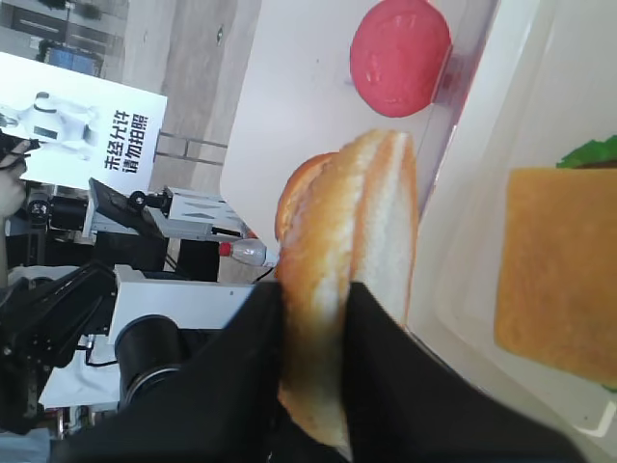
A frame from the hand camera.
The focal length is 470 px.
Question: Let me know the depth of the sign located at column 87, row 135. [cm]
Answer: The sign located at column 87, row 135 sits about 263.5 centimeters away.

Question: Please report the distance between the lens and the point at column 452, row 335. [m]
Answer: Around 0.321 meters.

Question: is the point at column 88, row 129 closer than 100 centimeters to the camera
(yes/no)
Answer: no

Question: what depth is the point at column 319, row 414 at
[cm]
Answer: Its depth is about 11.1 centimeters.

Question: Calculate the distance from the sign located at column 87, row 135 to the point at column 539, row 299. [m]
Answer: approx 2.812 meters

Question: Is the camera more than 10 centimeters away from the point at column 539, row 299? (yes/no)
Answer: yes

